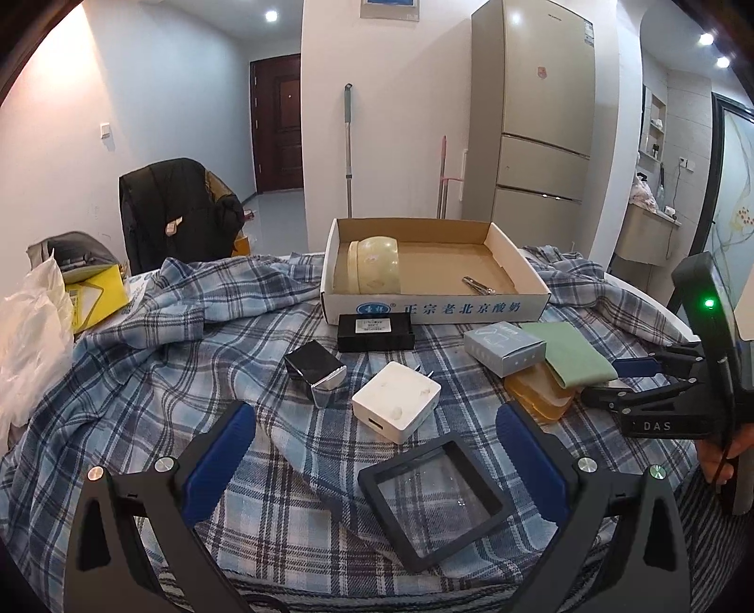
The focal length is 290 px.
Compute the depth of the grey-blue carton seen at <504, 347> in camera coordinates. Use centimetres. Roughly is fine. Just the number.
21
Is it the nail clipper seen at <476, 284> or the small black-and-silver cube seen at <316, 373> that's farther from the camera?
nail clipper
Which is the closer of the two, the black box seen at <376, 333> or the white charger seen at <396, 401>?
white charger
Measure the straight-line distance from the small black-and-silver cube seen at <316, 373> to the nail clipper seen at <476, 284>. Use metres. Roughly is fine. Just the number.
0.23
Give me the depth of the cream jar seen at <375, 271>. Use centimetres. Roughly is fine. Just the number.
25
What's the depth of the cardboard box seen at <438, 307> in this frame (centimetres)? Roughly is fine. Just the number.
27
